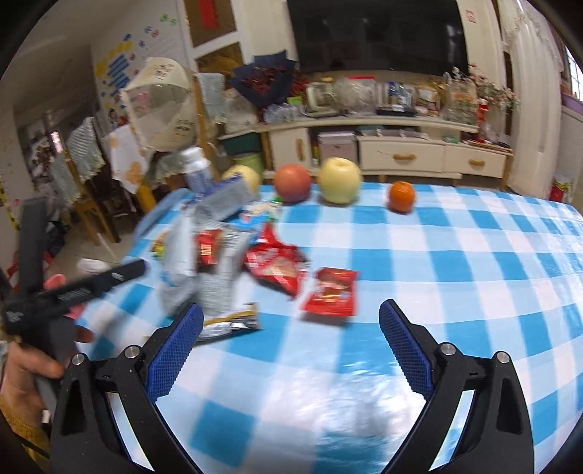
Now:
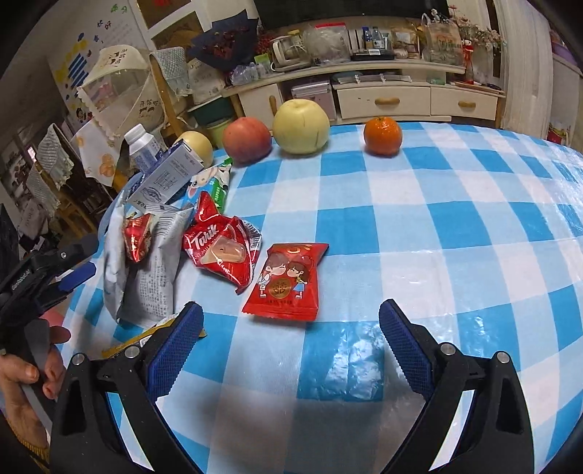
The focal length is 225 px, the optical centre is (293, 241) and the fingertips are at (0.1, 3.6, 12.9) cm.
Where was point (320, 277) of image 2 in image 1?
[352, 293]
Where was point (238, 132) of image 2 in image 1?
[289, 178]
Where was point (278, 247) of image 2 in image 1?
[327, 269]
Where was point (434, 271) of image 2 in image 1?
[431, 296]
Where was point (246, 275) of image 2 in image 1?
[298, 287]
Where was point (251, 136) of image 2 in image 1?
[300, 182]
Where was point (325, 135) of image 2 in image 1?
[357, 190]
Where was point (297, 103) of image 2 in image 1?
[342, 162]
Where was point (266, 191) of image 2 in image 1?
[311, 229]
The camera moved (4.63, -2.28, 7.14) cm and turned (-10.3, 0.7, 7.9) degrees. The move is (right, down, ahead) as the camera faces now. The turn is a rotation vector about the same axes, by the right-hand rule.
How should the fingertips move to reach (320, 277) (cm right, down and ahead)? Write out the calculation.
Match in image 1: (352, 293)
Lens distortion: too large to triangulate
Depth ≈ 17.5 cm
Right of the camera = (x - centre x) * depth / focal length = (320 - 293) * 17.5 / 225 = 2.1 cm
Down from the camera = (y - centre y) * depth / focal length = (277 - 241) * 17.5 / 225 = 2.8 cm
Offset = (right, down, depth) - fingertips = (2.1, 2.8, 17.5) - (0.1, 3.6, 12.9) = (2.0, -0.8, 4.6) cm
If I closed now, would that point be between the fingertips? no
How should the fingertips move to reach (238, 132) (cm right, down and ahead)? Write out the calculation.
Match in image 1: (289, 178)
Lens distortion: too large to triangulate
Depth ≈ 28.9 cm
Right of the camera ≈ -7.9 cm
Down from the camera ≈ -15.5 cm
Offset = (right, down, depth) - fingertips = (-7.9, -15.5, 28.9) - (0.1, 3.6, 12.9) = (-8.0, -19.1, 16.0) cm
If I closed now, would that point be between the fingertips? no
